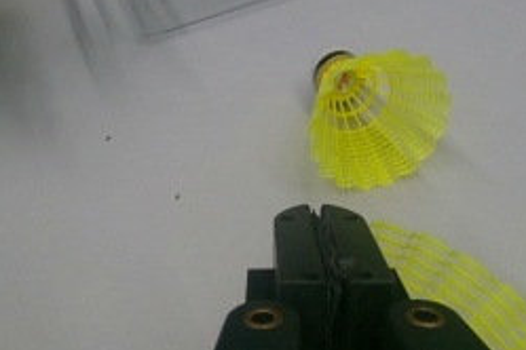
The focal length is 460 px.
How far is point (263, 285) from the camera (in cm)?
9.1
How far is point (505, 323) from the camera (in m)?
0.175
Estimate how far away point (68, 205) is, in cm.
22.5
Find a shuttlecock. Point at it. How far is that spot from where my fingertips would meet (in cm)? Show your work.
Where the fingertips would meet: pixel (312, 239), depth ≈ 11.2 cm
Shuttlecock: pixel (383, 100), depth ≈ 23.2 cm
Ahead = object depth - fingertip depth = 23.2 - 11.2 = 12.0 cm
Right of the fingertips ≈ 4.6 cm
Down from the fingertips ≈ -6.4 cm
Distance = √(ahead² + right² + down²) = √(12.0² + 4.6² + (-6.4)²) = 14.4 cm
